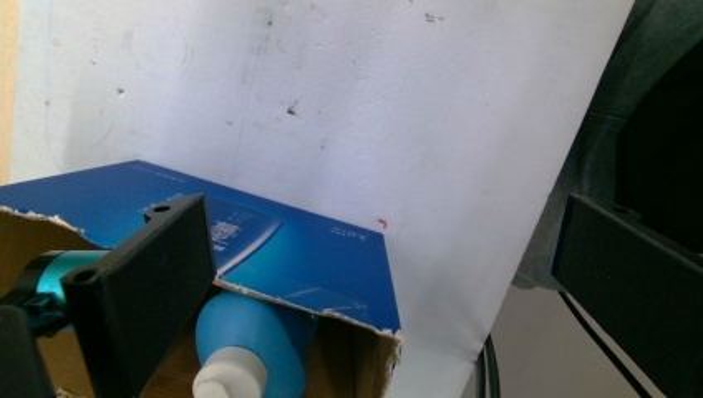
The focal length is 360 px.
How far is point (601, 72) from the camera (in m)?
0.318
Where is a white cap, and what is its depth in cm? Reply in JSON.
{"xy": [231, 377], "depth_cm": 16.6}
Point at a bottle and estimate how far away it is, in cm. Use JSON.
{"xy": [254, 334], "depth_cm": 18.6}
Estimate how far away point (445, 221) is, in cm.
35.1
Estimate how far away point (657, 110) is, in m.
0.374
